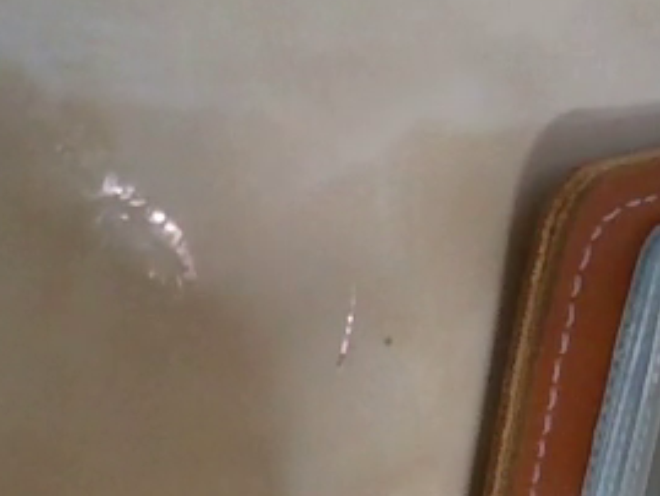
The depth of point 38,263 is 62 mm.
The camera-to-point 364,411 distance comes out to 85 mm.
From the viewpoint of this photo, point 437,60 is 74 mm away.
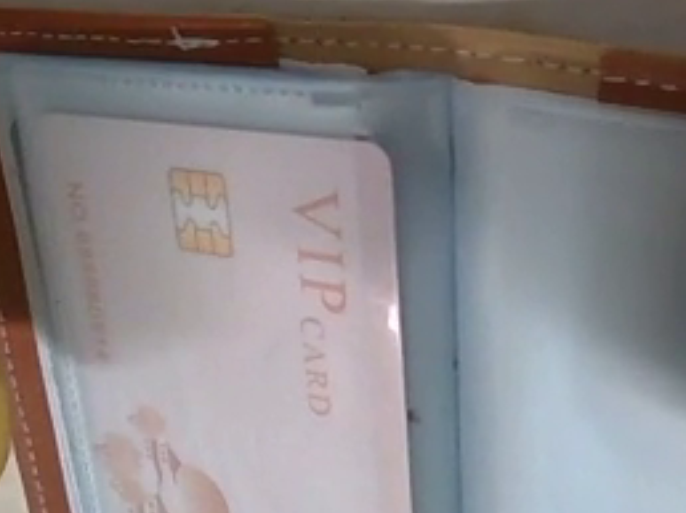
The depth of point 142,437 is 153 mm.
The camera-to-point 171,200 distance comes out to 134 mm.
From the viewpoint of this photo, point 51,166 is 146 mm away.
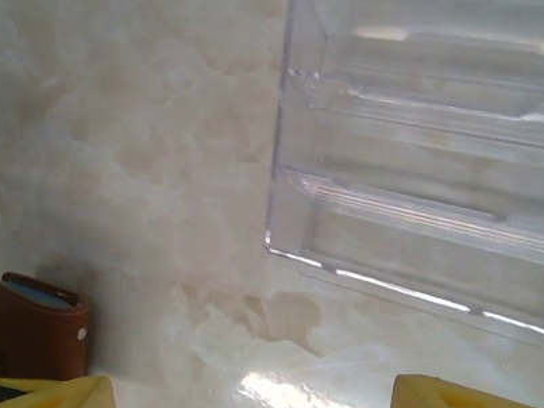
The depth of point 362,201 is 232 mm.
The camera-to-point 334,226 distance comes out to 238 mm.
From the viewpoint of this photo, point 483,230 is 212 mm away.
